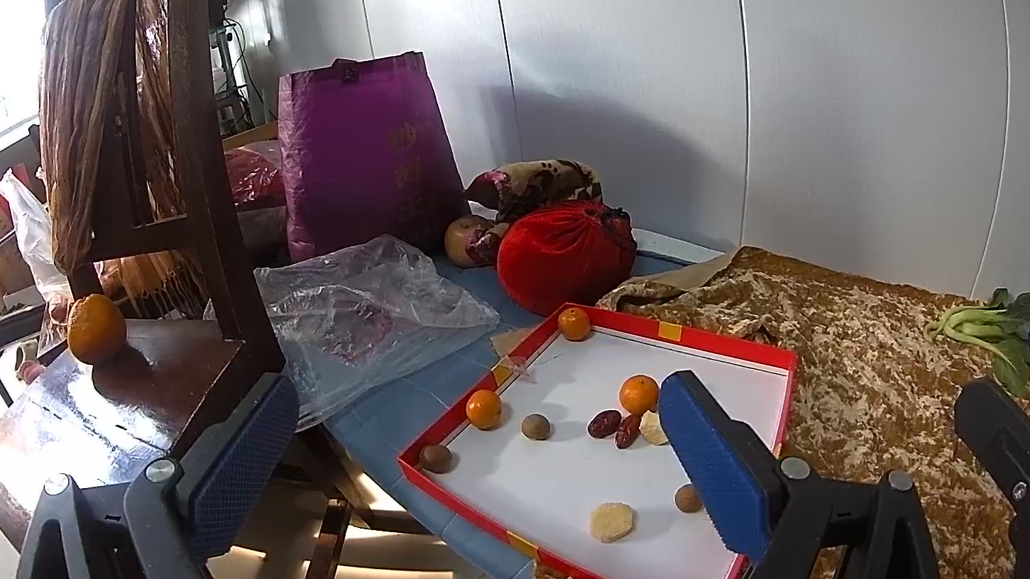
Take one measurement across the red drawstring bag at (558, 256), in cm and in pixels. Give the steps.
Physical size ≈ 17.5 cm
Edges: (497, 272), (632, 238)
Size in the image = √((632 − 497)² + (272 − 238)²) = 139 px
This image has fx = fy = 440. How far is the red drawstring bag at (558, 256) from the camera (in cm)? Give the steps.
Depth = focal length × physical size / size in the image = 440 × 17.5 / 139 = 55.4 cm
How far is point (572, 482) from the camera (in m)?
0.298
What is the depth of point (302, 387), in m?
0.426
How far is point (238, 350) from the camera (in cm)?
39.2
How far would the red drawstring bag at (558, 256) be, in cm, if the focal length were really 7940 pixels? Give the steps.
Depth = focal length × physical size / size in the image = 7940 × 17.5 / 139 = 999.6 cm
